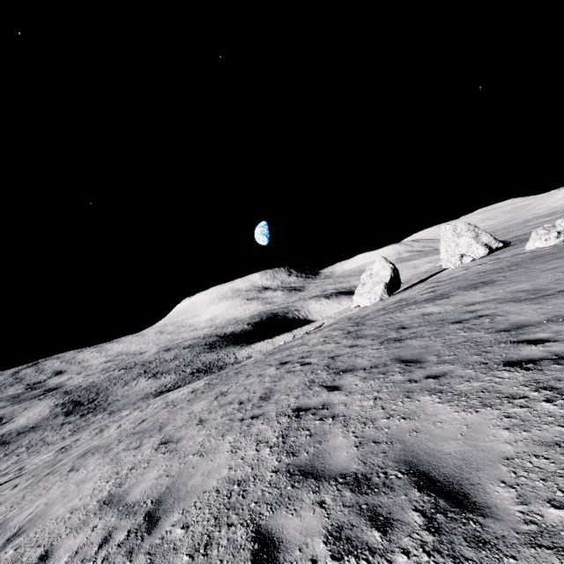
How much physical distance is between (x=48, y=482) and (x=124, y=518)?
6.74 meters

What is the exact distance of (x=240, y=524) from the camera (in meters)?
3.43

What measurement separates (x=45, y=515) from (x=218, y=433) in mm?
4003

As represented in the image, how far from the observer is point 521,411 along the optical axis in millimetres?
3625

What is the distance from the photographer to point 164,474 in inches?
221

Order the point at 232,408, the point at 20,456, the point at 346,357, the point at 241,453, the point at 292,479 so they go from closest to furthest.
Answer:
1. the point at 292,479
2. the point at 241,453
3. the point at 232,408
4. the point at 346,357
5. the point at 20,456

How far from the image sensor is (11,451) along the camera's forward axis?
42969 mm

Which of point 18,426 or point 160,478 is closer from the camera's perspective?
point 160,478

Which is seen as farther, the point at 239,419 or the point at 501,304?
the point at 501,304

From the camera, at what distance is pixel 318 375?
8.35m

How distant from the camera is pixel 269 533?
3.14 meters

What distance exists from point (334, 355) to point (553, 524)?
26.4 feet

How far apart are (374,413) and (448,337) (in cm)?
392

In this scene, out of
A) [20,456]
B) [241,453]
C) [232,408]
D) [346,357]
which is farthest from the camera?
[20,456]

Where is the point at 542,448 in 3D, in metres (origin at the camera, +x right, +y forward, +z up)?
(2.74, 2.97, -1.76)

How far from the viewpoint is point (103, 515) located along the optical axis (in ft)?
16.3

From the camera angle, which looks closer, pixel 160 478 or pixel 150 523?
pixel 150 523

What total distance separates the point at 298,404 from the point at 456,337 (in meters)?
4.47

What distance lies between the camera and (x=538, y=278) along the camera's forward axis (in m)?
10.3

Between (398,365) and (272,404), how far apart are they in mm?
3298

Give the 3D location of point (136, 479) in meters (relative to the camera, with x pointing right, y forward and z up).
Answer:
(-3.06, 5.92, -4.15)

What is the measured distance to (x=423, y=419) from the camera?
4238 millimetres

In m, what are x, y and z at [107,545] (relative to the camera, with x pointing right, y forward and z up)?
(-2.50, 4.06, -3.79)
